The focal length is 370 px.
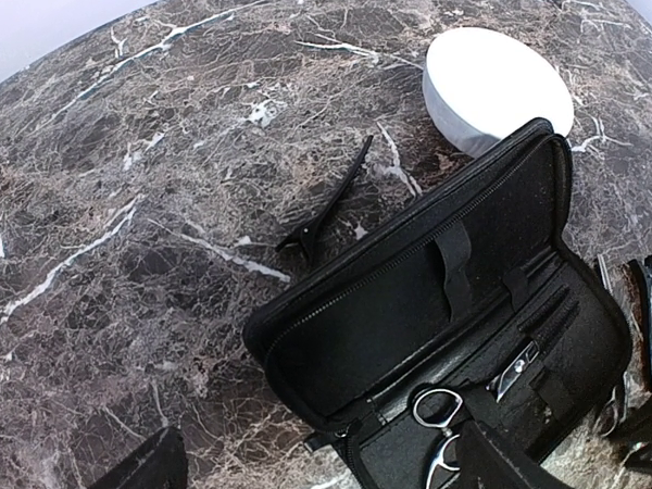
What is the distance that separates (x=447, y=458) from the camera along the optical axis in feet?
0.633

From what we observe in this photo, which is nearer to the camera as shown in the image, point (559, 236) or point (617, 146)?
point (559, 236)

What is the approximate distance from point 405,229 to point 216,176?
0.545 ft

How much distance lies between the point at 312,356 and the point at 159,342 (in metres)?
0.119

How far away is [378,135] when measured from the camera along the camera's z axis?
28.4 cm

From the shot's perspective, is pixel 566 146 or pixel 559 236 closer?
pixel 566 146

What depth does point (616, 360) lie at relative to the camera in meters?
0.209

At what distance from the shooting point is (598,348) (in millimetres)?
216

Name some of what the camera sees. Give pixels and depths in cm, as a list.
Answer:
- slim black clip [323,218]: 25.7 cm

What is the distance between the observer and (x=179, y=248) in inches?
9.79

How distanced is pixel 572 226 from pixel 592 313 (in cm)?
7.4

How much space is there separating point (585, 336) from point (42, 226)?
0.437 meters

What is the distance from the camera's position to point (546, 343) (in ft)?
0.716

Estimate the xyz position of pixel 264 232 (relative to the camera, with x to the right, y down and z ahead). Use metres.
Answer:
(-0.042, -0.009, 0.254)

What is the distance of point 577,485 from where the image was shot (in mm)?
191

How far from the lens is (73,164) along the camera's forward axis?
27.3 centimetres

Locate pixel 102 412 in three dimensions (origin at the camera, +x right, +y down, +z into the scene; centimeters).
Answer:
(-15.3, 11.5, 20.7)

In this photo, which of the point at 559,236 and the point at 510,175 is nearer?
the point at 510,175
